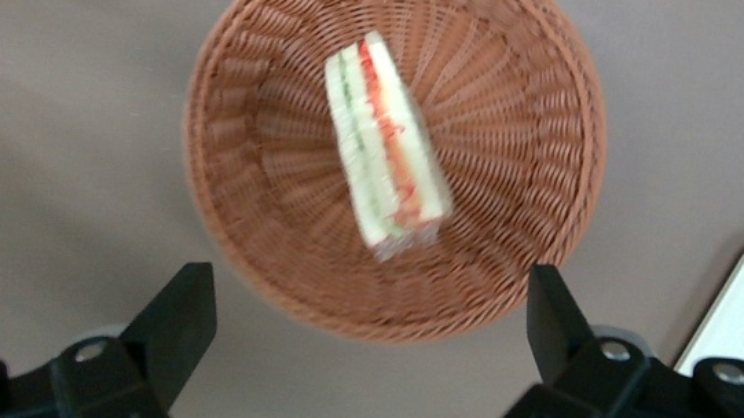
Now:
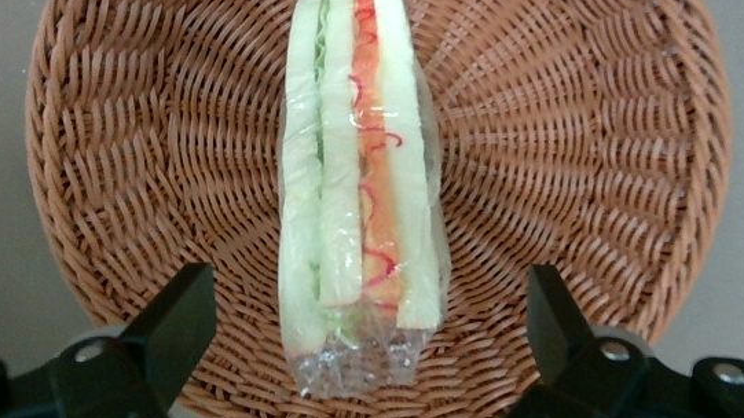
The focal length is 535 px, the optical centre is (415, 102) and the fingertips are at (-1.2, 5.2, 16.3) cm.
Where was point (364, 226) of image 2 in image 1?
[394, 176]
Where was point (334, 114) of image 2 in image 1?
[364, 123]
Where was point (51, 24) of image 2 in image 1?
[191, 112]
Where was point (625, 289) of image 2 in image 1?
[542, 238]
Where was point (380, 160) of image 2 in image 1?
[394, 141]
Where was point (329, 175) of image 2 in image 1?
[368, 154]
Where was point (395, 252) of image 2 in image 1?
[412, 184]
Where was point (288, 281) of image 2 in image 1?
[359, 211]
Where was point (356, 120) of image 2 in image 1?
[376, 123]
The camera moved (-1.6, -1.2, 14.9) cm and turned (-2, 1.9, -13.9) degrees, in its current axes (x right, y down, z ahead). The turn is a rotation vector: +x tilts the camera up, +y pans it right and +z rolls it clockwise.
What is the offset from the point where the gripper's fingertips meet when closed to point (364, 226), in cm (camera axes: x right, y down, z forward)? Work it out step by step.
Same point in image 1: (394, 176)
Lens distortion: small
Corrected for the turn = (394, 176) rotated by (2, -1.9, 13.9) degrees = (362, 148)
Disparity in y = 148 - 226 = -78 px
Pixels from centre = 148 - 102 = 46 px
Depth = (focal length * move down - pixels from centre * move ahead) / disparity = (535 * (-1.2) - 46 * 14.9) / (-78) = (-642 - 685.4) / (-78) = -1327.4 / (-78) = 17.0 cm
Right of the camera = (x - centre x) * depth / focal length = (364 - 415) * 17.0 / 535 = -1.6 cm
Down from the camera = (y - centre y) * depth / focal length = (226 - 102) * 17.0 / 535 = 3.9 cm
From the fingertips = (right, down, depth) - fingertips = (-1.6, 3.9, 17.0) - (-1.2, 5.2, 16.3) = (-0.4, -1.3, 0.7) cm
Would the fingertips close on that exact spot? maybe
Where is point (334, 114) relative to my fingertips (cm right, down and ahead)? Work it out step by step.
Same point in image 1: (364, 123)
Lens distortion: small
Corrected for the turn = (364, 123) rotated by (2, -1.9, 13.9) degrees = (345, 89)
Disparity in y = 89 - 114 = -25 px
Pixels from centre = 89 - 102 = -13 px
Depth = (focal length * move down - pixels from centre * move ahead) / disparity = (535 * (-1.2) - (-13) * 14.9) / (-25) = (-642 - (-193.7)) / (-25) = -448.3 / (-25) = 17.9 cm
Right of the camera = (x - centre x) * depth / focal length = (334 - 415) * 17.9 / 535 = -2.7 cm
Down from the camera = (y - centre y) * depth / focal length = (114 - 102) * 17.9 / 535 = 0.4 cm
From the fingertips = (right, down, depth) - fingertips = (-2.7, 0.4, 17.9) - (-1.2, 5.2, 16.3) = (-1.5, -4.8, 1.6) cm
Would the fingertips close on that exact spot? no
